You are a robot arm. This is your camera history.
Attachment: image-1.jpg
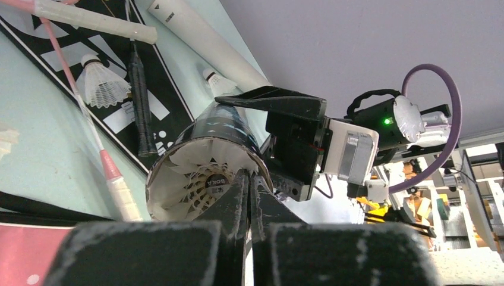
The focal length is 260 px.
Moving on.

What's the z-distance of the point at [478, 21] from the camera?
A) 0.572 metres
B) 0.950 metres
A

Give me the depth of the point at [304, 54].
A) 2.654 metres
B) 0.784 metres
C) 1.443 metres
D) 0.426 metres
B

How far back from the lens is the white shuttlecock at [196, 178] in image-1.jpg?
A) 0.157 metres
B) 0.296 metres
A

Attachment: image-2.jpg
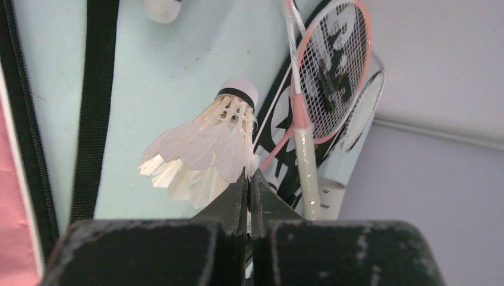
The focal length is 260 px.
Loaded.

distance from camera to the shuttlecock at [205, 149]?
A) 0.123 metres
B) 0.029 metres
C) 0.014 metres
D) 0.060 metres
A

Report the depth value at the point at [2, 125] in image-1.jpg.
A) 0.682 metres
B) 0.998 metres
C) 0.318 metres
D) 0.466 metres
C

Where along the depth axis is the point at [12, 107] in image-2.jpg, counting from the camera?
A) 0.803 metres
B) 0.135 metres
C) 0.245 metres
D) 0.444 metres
B

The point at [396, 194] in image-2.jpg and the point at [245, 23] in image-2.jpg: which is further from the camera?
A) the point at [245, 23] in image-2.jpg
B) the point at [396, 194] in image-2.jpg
B

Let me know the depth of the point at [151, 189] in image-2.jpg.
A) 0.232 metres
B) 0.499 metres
A

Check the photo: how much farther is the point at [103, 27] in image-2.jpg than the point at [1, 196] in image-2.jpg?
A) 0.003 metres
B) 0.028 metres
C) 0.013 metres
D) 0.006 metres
B

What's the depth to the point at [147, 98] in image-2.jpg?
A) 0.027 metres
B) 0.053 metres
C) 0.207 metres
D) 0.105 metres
C

